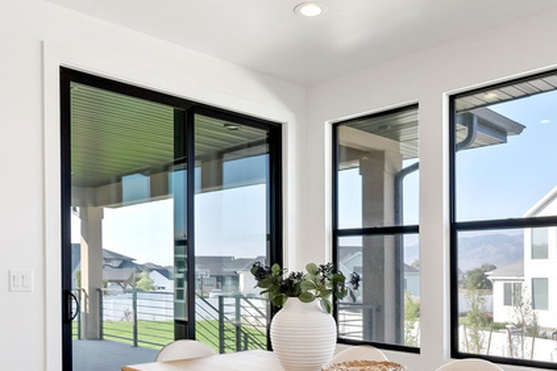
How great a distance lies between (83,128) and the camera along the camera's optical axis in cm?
365

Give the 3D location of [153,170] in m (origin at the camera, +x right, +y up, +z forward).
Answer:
(-0.83, 0.07, 3.97)

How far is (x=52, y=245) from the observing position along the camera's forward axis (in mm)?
3268

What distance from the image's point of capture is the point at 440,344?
12.0 ft

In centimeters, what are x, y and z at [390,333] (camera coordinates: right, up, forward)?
(81, -108, 409)

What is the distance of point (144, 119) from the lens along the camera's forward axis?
3.95 m

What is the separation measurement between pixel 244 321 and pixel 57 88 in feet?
6.68

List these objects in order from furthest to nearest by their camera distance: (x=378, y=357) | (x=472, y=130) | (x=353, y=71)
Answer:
(x=353, y=71) → (x=472, y=130) → (x=378, y=357)

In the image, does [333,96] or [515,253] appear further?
[333,96]

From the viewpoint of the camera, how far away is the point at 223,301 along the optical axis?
419 cm

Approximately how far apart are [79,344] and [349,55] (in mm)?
2594

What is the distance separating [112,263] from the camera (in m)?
3.66

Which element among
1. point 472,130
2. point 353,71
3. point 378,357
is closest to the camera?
point 378,357

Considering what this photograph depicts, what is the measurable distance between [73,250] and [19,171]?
0.54m

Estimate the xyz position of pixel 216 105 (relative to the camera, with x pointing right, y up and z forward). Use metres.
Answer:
(-0.43, 0.53, 4.27)

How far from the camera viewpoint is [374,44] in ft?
13.0

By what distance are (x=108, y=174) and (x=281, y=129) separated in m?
1.52

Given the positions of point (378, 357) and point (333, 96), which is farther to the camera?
point (333, 96)

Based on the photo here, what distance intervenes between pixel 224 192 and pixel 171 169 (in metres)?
0.48

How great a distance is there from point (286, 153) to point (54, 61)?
1872 millimetres

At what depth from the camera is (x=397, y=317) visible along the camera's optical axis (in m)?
4.07

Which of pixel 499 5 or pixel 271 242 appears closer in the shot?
pixel 499 5

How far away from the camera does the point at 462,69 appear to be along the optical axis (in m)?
3.82
